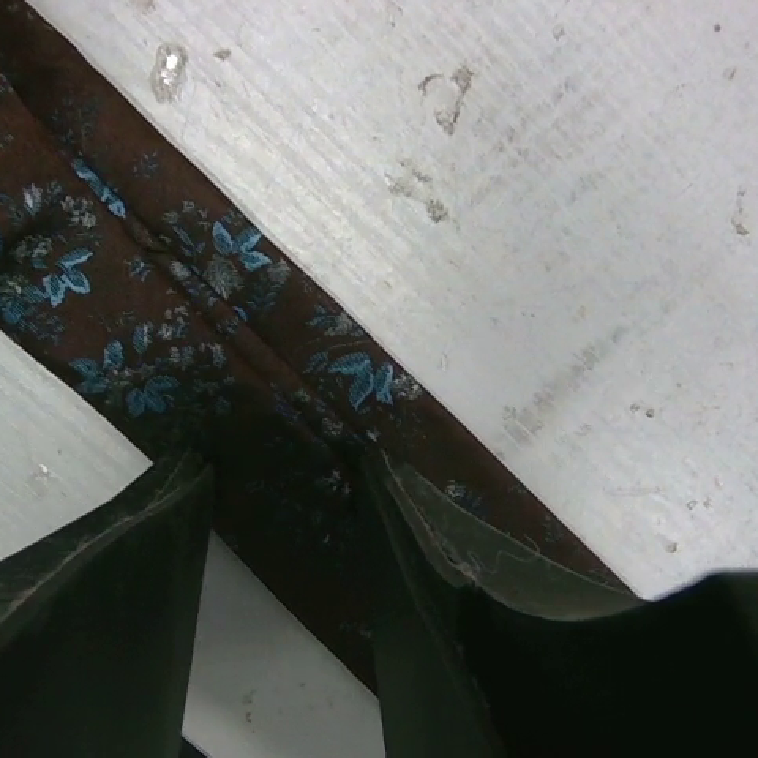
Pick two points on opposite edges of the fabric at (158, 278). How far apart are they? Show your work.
True size ~ 5.2 cm
Endpoints: (63, 379), (229, 204)
Size in the image = sqrt((229 - 63)**2 + (379 - 204)**2) = 241 px
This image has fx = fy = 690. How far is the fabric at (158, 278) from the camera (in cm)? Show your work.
Depth = focal length * true size / size in the image = 690 * 5.2 / 241 = 14.9 cm
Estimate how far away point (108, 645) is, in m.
0.069
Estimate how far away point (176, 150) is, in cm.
14.5
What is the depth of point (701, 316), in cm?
15.6
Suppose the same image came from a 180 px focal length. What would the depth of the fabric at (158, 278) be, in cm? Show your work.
Depth = focal length * true size / size in the image = 180 * 5.2 / 241 = 3.9 cm
